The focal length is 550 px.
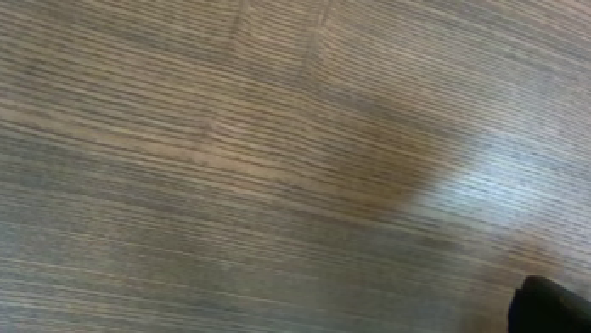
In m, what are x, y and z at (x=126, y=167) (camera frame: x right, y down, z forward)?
(-0.073, 0.000, 0.231)

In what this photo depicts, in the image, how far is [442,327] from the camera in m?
0.303

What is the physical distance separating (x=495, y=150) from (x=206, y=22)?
0.533ft

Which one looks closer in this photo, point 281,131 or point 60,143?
point 60,143

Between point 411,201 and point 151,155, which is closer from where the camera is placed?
point 151,155

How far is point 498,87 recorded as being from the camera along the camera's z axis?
0.288m

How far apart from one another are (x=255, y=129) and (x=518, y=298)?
6.41 inches

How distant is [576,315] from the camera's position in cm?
8.4

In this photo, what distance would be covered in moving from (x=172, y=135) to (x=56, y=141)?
48 millimetres

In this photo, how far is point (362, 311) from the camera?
285 mm

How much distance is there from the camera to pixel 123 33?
22.0 cm

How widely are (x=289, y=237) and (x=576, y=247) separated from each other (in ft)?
0.554

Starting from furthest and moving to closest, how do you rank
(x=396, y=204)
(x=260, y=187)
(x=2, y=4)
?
(x=396, y=204), (x=260, y=187), (x=2, y=4)

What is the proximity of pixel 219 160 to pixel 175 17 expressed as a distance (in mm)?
65

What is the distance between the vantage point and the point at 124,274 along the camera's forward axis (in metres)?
0.240

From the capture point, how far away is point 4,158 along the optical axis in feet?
0.701

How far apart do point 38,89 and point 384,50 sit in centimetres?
15.6

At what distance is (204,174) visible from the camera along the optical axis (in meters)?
0.244

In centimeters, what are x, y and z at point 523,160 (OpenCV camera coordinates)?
(11.8, -0.4, 30.2)

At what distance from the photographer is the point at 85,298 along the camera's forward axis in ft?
0.776

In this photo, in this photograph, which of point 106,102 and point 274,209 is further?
point 274,209

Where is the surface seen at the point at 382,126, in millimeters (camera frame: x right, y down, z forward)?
(41, -20, 269)

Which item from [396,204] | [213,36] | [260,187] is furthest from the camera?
[396,204]
